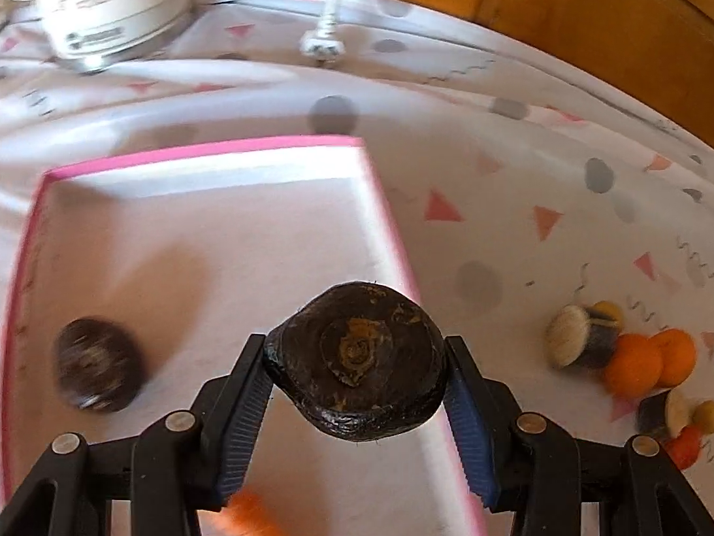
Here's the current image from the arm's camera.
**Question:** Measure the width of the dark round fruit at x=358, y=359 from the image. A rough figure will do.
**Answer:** 4 cm

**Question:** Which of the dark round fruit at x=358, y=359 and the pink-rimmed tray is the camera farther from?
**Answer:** the pink-rimmed tray

